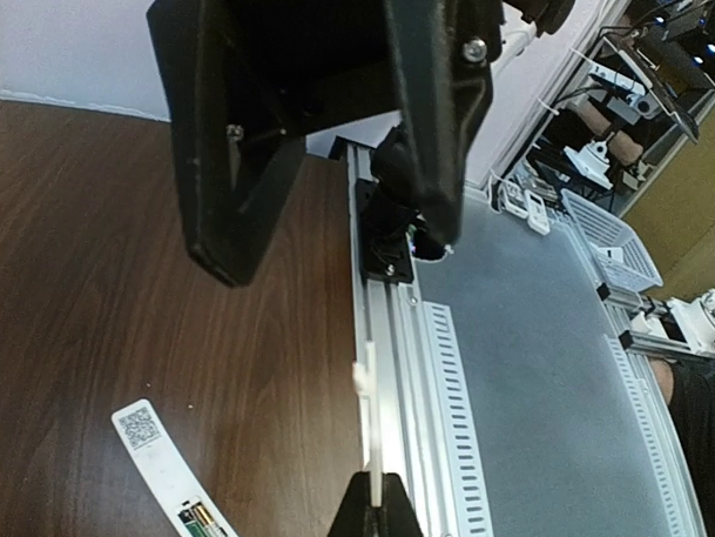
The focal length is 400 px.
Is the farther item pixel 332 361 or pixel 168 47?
pixel 332 361

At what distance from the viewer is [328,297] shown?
43.9cm

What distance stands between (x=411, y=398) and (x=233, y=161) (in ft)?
1.14

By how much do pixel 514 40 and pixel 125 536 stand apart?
22.66 inches

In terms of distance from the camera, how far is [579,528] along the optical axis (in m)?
0.33

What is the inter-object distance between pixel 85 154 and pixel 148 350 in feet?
1.07

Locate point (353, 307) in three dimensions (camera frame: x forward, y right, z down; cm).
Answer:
(44.2, -0.4, 4.3)

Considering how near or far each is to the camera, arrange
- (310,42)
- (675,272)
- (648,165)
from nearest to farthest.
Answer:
(310,42)
(675,272)
(648,165)

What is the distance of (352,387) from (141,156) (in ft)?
1.38

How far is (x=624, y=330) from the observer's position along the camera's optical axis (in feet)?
2.04

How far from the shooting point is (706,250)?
1755 millimetres

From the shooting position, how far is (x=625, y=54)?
46.4 cm

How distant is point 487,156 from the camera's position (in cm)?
70.5

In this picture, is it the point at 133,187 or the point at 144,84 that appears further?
the point at 144,84

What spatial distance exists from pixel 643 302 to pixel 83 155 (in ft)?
3.40

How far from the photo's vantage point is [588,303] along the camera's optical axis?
0.63m

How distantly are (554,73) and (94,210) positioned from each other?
2.381 feet

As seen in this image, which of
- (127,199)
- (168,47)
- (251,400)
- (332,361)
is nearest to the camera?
(168,47)

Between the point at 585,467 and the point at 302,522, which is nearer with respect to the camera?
the point at 302,522

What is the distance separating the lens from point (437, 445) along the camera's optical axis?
1.167 feet

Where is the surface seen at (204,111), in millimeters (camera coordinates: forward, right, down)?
(70, -30, -31)

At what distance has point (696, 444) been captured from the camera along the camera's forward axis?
53.7 centimetres

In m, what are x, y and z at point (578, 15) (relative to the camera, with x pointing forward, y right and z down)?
(0.485, 0.352, -0.416)
